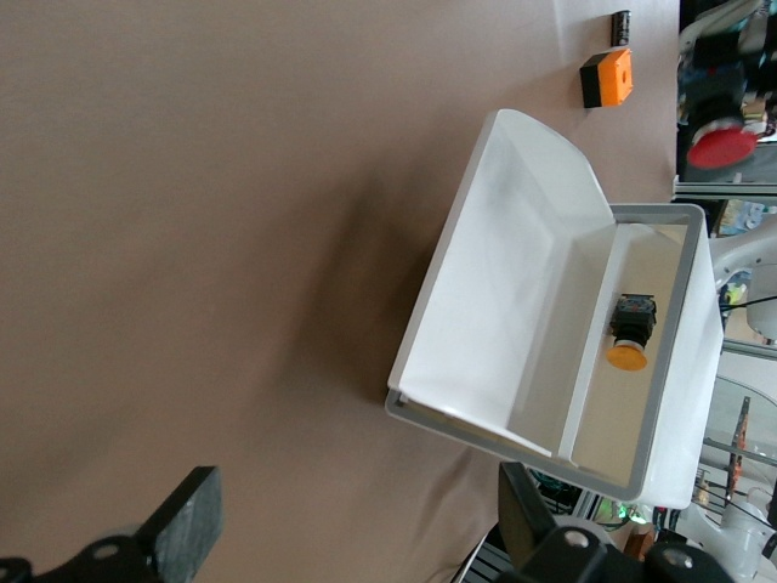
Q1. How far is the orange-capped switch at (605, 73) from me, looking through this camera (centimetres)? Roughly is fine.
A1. About 82 centimetres from the camera.

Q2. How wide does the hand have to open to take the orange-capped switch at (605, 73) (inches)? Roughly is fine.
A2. I'd say 4 inches.

